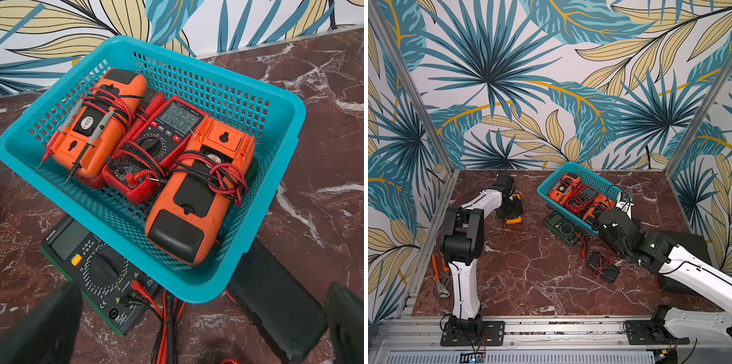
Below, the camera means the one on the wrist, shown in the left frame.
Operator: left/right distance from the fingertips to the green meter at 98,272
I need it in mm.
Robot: left by 129 millimetres
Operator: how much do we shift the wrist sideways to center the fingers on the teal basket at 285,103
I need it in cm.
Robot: right by 11.3 centimetres
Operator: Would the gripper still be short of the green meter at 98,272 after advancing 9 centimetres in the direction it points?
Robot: yep
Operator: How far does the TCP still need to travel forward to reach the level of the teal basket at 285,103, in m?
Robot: 0.265 metres
